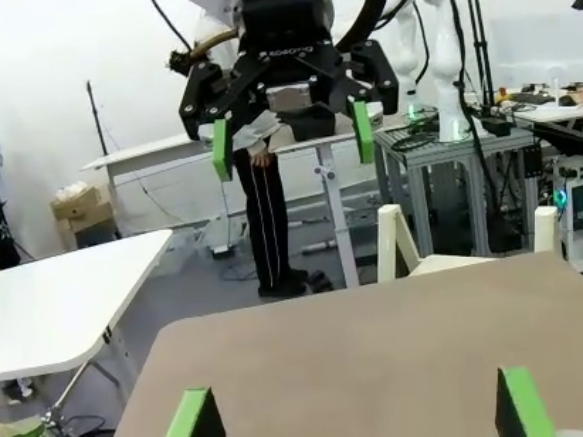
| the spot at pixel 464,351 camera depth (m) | 0.53 |
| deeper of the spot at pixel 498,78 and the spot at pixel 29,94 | spot at pixel 29,94 |
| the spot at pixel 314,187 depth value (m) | 4.12 |
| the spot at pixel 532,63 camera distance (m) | 2.27 |
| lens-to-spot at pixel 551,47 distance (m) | 2.16 |
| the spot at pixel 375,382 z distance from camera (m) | 0.52 |
